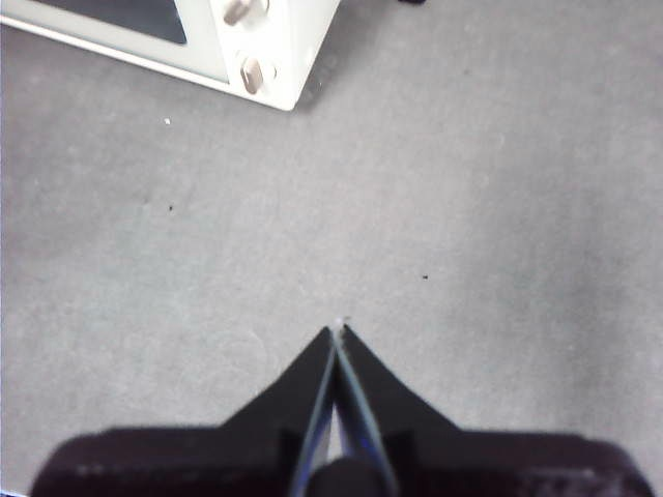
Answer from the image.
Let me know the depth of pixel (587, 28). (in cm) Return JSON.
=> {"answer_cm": 55}
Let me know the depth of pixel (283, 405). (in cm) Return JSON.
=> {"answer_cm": 9}
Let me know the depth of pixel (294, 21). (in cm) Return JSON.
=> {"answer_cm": 37}
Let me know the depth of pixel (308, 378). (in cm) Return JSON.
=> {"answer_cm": 10}
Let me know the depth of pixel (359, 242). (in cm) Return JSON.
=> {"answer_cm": 44}
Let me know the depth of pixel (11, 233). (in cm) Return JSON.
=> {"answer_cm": 42}
